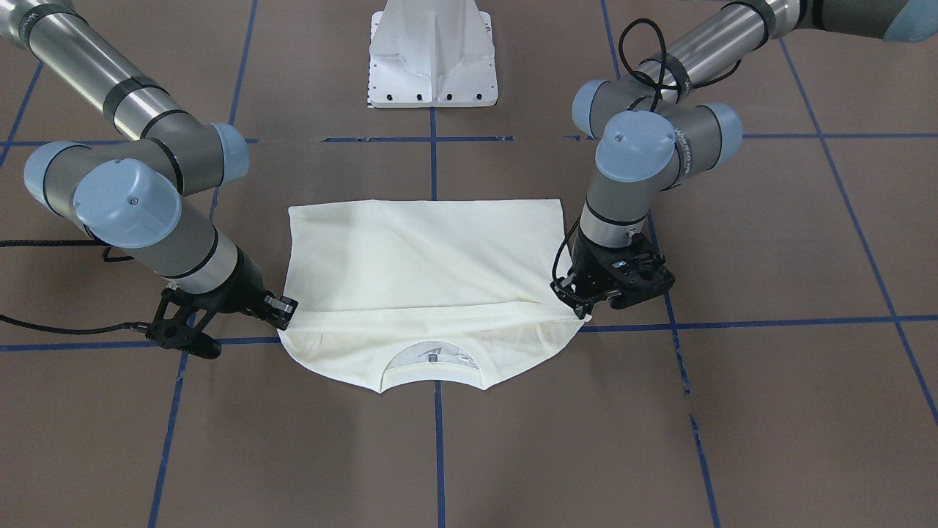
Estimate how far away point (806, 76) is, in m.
1.125
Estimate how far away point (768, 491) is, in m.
0.754
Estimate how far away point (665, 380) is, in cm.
81.6
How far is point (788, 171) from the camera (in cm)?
101.1
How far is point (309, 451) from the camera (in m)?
0.751
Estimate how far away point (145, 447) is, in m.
0.745
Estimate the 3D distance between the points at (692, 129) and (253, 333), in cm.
70.1
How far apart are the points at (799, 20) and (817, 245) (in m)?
0.411
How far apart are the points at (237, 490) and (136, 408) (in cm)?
20.4
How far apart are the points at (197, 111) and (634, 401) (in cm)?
98.0
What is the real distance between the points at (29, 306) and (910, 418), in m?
1.431
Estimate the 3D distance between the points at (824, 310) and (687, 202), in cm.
29.9
